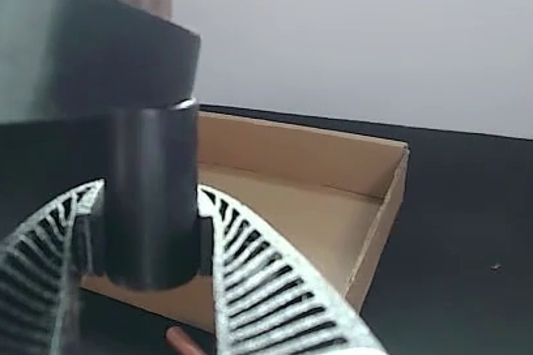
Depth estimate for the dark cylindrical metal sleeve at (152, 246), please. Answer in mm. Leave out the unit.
116

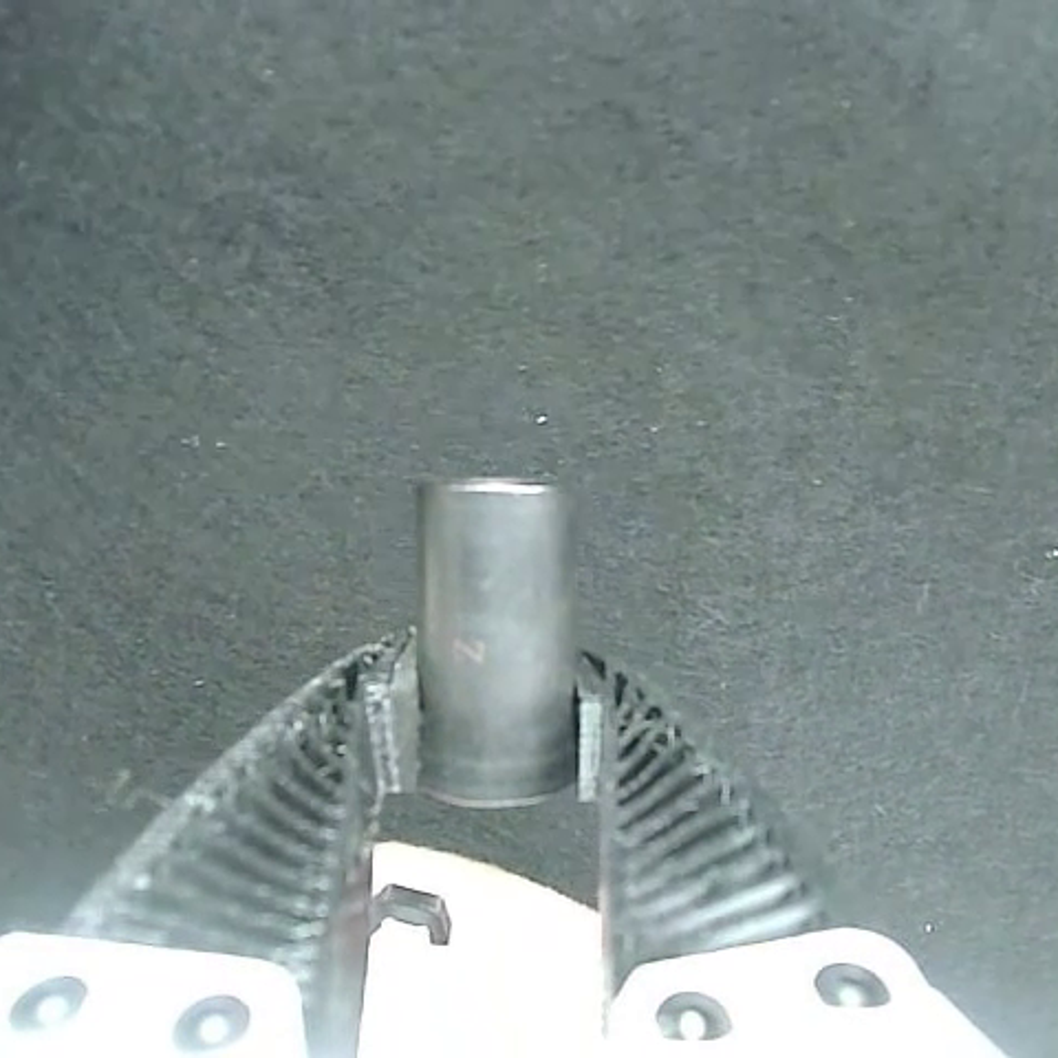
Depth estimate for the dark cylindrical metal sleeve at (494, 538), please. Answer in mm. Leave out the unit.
117

